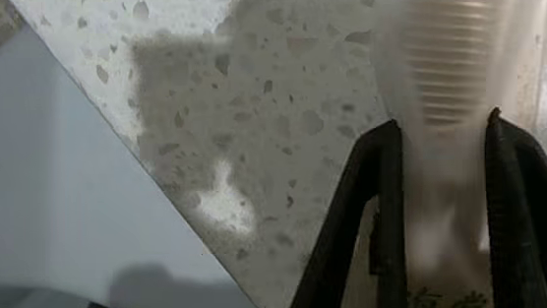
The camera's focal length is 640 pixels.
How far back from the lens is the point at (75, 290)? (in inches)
In camera coordinates, the point at (75, 290) has a depth of 16.6 in.
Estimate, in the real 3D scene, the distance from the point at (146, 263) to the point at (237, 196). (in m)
Measured in 3D, the distance from the point at (146, 263) to the point at (237, 196) is 0.280 m.
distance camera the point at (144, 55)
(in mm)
The z-distance from the camera to the point at (144, 55) is 138 mm.
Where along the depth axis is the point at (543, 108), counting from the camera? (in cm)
The point at (543, 108) is at a depth of 12.1 cm.
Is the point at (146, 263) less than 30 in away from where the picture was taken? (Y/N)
Y
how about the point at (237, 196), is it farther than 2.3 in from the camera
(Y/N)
Y
